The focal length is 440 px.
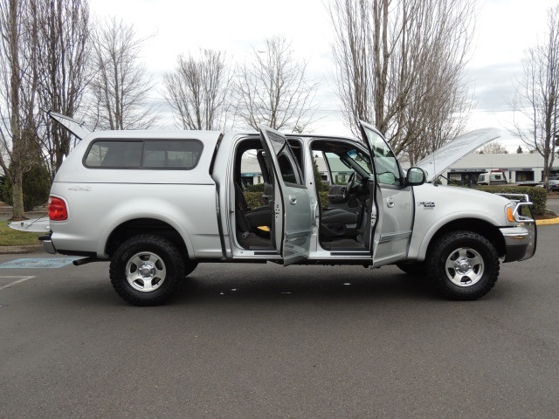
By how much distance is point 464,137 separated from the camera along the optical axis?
20.5 feet

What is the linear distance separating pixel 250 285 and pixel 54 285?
2.94 meters

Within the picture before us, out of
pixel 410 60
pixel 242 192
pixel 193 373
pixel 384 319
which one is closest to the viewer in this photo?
pixel 193 373

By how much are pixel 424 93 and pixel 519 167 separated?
145ft

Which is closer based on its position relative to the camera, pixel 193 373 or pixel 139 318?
pixel 193 373

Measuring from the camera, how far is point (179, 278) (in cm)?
522

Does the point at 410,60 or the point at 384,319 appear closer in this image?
the point at 384,319

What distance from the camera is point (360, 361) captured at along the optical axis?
3.65 metres

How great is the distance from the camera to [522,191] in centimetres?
1395

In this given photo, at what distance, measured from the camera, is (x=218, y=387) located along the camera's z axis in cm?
323

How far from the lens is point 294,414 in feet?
9.33

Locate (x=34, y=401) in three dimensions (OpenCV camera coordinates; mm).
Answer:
(-1687, 1320, 3057)

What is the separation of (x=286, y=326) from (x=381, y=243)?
1448mm

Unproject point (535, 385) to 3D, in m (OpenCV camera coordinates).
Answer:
(1.84, 1.26, 3.19)

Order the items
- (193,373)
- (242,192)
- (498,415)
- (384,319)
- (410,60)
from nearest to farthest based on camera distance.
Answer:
1. (498,415)
2. (193,373)
3. (384,319)
4. (242,192)
5. (410,60)

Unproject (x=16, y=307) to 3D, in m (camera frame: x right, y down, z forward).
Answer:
(-3.20, 1.19, 5.39)

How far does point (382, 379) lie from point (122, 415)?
72.3 inches

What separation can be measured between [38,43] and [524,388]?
13.9 meters

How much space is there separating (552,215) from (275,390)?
1481 centimetres

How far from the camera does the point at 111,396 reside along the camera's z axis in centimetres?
310

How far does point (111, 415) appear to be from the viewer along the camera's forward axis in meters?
2.85

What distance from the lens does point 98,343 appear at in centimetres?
414

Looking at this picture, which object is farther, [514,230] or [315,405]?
[514,230]
